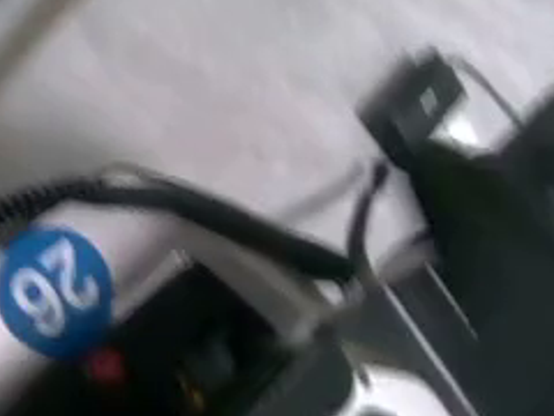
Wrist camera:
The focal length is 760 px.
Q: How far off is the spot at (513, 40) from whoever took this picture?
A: 152.6 cm
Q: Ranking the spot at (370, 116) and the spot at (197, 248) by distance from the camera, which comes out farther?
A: the spot at (370, 116)
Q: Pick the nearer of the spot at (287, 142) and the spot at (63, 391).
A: the spot at (63, 391)
